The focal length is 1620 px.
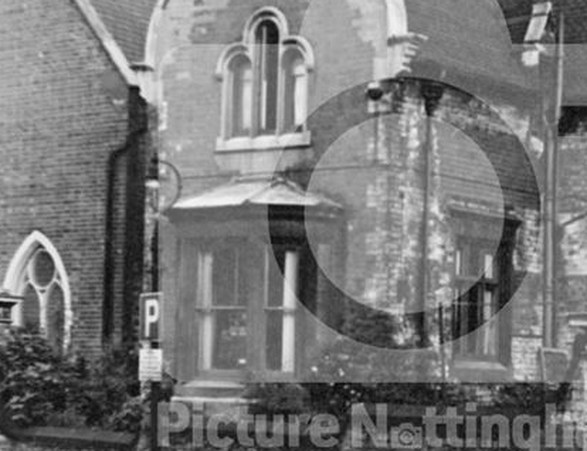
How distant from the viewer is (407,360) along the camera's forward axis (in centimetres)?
2352

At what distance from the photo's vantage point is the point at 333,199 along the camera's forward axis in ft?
80.2

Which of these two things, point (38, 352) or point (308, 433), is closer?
point (308, 433)

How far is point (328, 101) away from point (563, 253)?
498 cm

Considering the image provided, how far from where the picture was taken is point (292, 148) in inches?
988

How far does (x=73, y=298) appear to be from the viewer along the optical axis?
28470 mm

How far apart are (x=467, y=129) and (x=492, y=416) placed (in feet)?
27.2

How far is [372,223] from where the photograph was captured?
78.7ft

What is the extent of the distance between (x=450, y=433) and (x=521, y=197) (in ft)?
28.6

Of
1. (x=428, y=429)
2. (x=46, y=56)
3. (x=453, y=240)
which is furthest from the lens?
(x=46, y=56)

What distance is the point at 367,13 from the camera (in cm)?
2454

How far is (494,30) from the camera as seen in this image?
27.2 metres

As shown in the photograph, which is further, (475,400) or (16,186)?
(16,186)

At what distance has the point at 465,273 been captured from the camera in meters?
25.5

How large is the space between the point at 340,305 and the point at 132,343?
4547 millimetres

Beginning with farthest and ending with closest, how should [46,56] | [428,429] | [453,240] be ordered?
[46,56] → [453,240] → [428,429]

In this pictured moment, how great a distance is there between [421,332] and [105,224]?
6801mm

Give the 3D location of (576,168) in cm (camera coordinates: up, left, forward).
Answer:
(96, -470, 2672)

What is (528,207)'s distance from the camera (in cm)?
2666

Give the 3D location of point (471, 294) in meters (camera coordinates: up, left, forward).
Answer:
(-1.09, -2.82, 25.57)

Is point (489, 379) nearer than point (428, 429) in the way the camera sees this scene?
No

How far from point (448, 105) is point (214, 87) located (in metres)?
4.00

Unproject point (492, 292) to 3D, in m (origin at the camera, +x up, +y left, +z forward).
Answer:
(-1.09, -3.21, 26.03)
